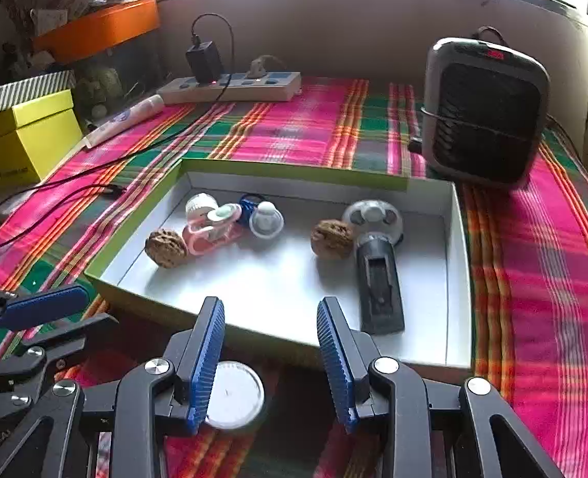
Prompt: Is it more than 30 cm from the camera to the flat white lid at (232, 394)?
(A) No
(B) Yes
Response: A

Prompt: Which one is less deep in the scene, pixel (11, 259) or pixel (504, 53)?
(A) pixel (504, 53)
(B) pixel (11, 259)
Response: A

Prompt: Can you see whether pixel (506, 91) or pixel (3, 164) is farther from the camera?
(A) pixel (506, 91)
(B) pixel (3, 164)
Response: B

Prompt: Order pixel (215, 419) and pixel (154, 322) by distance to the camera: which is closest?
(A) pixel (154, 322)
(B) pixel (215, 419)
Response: B

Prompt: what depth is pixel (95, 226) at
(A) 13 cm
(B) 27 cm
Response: B

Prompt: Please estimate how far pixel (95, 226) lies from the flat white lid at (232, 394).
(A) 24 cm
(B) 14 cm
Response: A

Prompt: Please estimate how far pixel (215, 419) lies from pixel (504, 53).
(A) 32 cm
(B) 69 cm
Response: A

